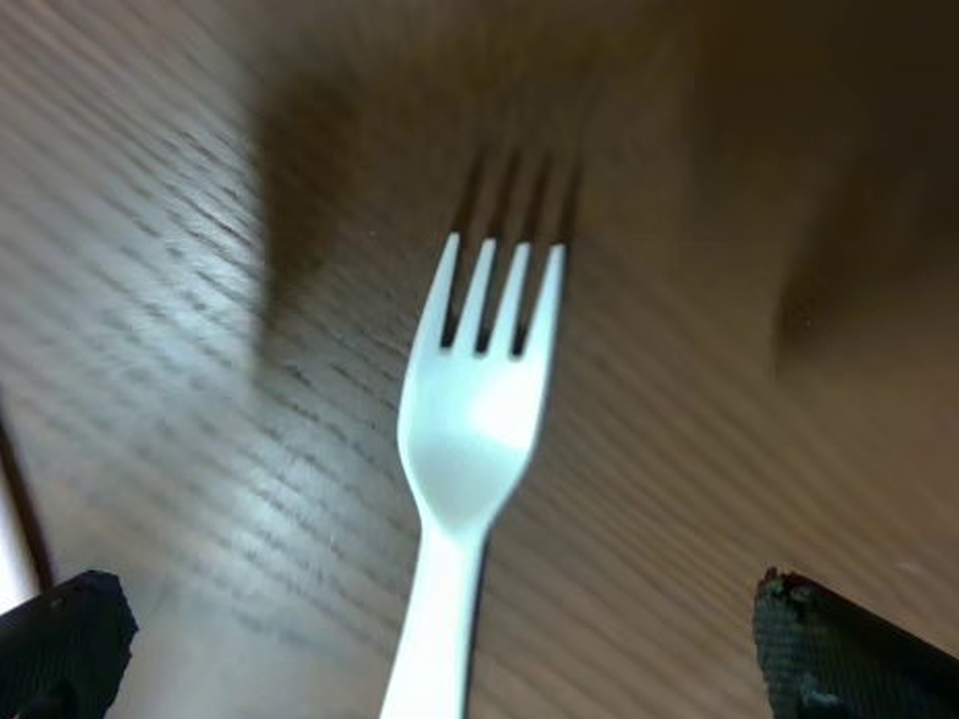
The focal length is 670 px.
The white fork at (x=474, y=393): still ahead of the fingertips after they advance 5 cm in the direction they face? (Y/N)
N.

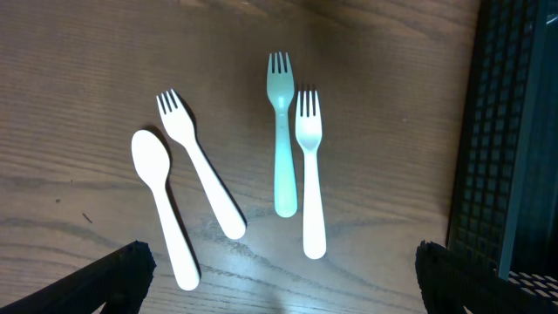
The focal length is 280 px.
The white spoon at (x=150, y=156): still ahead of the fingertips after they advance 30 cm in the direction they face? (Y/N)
N.

